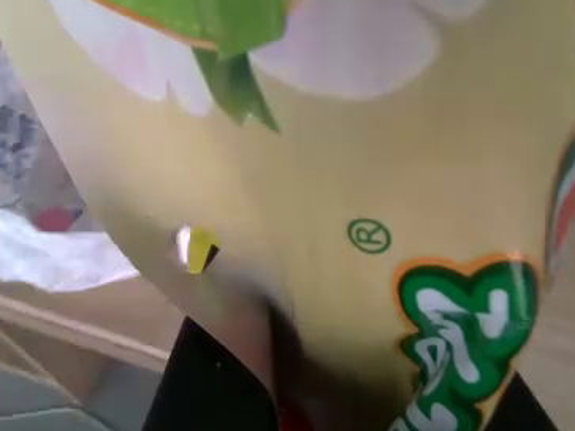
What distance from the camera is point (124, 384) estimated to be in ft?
3.676

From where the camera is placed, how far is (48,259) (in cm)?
42.6

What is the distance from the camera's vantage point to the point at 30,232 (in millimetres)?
423

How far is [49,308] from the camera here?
512 millimetres

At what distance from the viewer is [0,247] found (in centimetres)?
42.3

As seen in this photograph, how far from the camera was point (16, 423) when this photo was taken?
1.072 metres

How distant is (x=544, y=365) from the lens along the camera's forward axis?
0.500 meters

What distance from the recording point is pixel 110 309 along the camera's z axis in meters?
0.519

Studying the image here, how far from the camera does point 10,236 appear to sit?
1.381 feet
